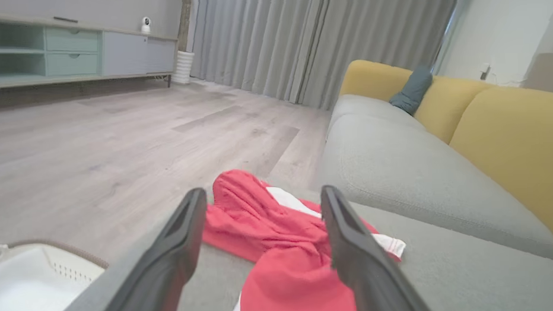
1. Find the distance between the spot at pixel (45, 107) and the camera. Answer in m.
1.737m
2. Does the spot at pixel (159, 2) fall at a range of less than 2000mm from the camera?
no
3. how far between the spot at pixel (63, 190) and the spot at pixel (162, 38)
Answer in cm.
216.5cm
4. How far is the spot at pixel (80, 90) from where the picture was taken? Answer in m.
2.221m
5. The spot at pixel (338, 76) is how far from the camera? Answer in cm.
380.0cm
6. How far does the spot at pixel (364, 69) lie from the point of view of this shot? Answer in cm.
287.2cm
